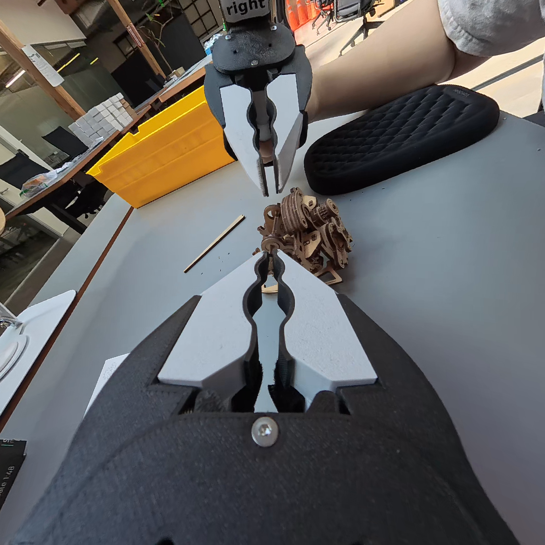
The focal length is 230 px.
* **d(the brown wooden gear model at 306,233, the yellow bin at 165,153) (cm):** 38.7
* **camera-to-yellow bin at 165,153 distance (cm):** 41.5
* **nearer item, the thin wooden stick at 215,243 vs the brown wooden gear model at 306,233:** brown wooden gear model
